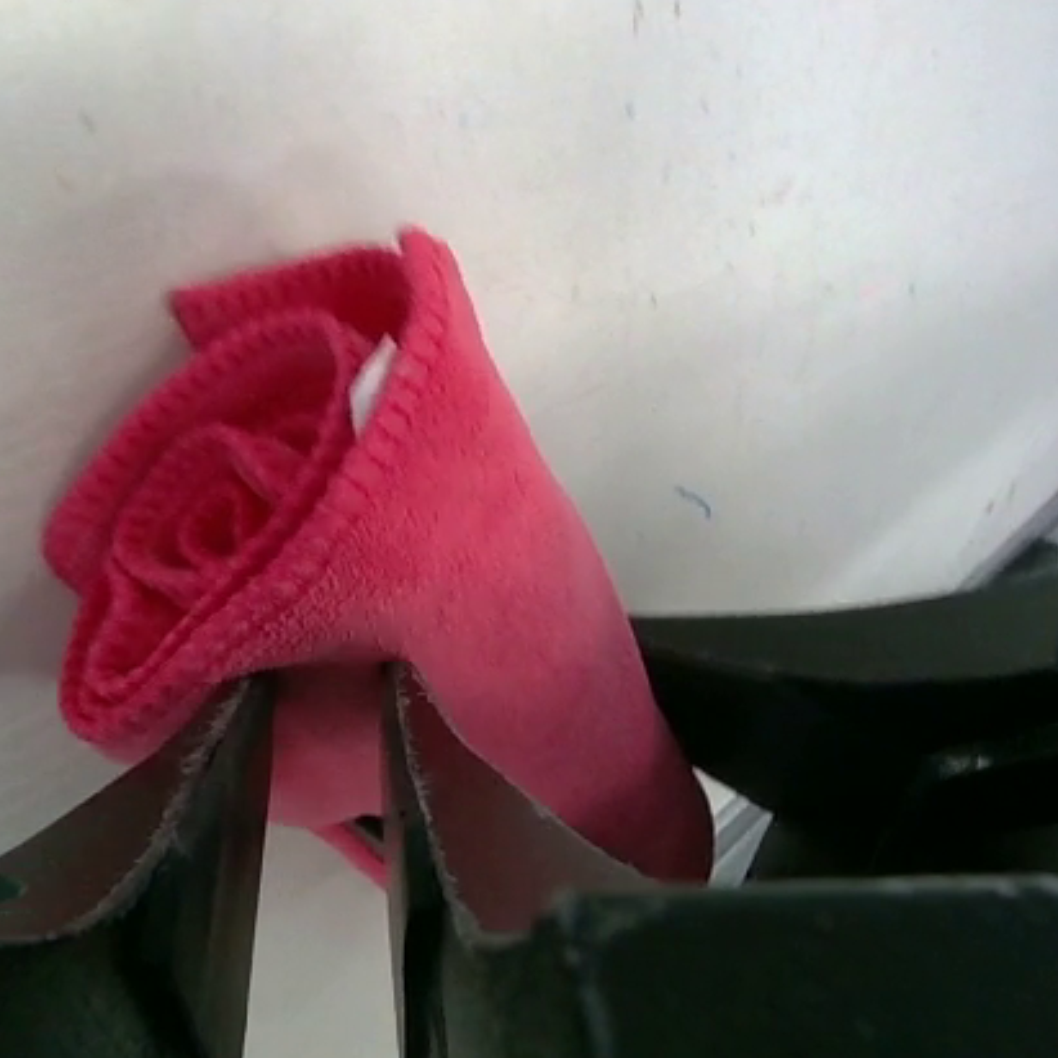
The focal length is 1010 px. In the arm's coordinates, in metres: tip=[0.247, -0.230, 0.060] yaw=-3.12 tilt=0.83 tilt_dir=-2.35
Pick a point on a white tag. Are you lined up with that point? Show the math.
White tag: pixel (361, 395)
Going straight down, the gripper lands at: (326, 670)
Error right in the image ≈ 0.006 m
Error up in the image ≈ 0.040 m
Image right, in the arm's axes = (cos(yaw), sin(yaw)) = (cos(-3.12), sin(-3.12)) = (-1.000, -0.022)
Image up, in the arm's axes = (-sin(yaw), cos(yaw)) = (0.022, -1.000)
Move = error right * image right + error up * image up = 0.006 * (-1.000, -0.022) + 0.040 * (0.022, -1.000) = (-0.005, -0.040) m
Goal = tip + move = (0.247, -0.230) + (-0.005, -0.040) = (0.242, -0.270) m
Distance to move = sqrt((-0.005)^2 + (-0.040)^2) = 0.040 m
Lined up (within 0.02 m)? 0.040 >= 0.02, so no
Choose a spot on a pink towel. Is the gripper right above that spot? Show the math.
Pink towel: pixel (238, 536)
Going straight down, the gripper lands at: (326, 670)
Error right in the image ≈ -0.007 m
Error up in the image ≈ 0.018 m
Image right, in the arm's axes = (cos(yaw), sin(yaw)) = (cos(-3.12), sin(-3.12)) = (-1.000, -0.022)
Image up, in the arm's axes = (-sin(yaw), cos(yaw)) = (0.022, -1.000)
Move = error right * image right + error up * image up = -0.007 * (-1.000, -0.022) + 0.018 * (0.022, -1.000) = (0.007, -0.018) m
Goal = tip + move = (0.247, -0.230) + (0.007, -0.018) = (0.254, -0.248) m
Distance to move = sqrt(0.007^2 + (-0.018)^2) = 0.019 m
Lined up (within 0.02 m)? 0.019 < 0.02, so yes
